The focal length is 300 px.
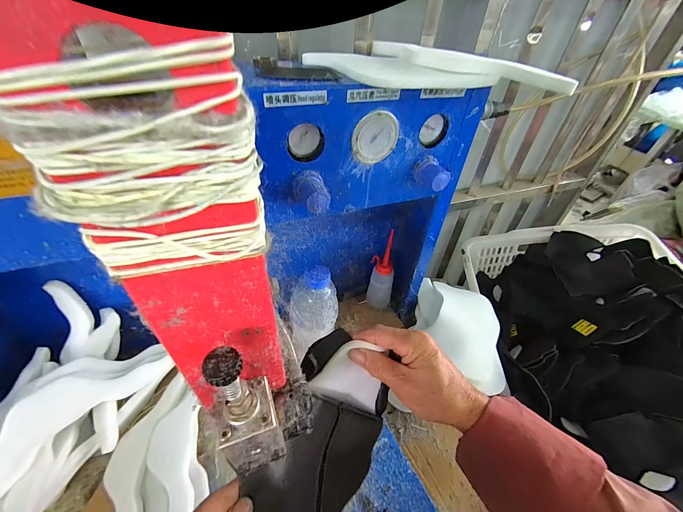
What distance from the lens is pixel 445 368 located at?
281 millimetres

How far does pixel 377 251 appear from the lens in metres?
0.631

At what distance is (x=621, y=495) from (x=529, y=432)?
7.0cm

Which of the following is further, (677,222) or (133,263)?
(677,222)

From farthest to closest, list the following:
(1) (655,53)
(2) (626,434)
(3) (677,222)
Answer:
1. (3) (677,222)
2. (1) (655,53)
3. (2) (626,434)

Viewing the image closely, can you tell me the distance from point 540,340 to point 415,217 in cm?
35.9

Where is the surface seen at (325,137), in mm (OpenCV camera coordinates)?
(-18, -126, 318)

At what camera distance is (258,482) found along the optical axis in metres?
0.275

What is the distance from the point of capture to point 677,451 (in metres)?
0.449

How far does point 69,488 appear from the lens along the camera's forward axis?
1.338 feet

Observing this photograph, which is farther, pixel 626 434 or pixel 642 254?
pixel 642 254

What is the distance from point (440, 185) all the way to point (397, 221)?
0.745ft

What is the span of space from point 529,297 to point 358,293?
0.362m

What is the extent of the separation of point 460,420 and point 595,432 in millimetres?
442

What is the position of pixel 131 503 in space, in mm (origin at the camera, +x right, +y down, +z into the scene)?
(-259, 306, 367)

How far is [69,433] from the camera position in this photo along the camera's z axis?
39.1 cm

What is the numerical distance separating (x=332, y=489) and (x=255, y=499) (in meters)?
0.071

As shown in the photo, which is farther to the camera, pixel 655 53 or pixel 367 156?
pixel 655 53

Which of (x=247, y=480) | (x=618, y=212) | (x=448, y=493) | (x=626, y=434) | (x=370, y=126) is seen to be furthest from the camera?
(x=618, y=212)

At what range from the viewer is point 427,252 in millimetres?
524

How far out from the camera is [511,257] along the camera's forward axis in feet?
2.456

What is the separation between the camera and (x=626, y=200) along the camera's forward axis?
1.946 metres

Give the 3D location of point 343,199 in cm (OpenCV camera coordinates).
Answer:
(0.2, -7.2, 37.7)
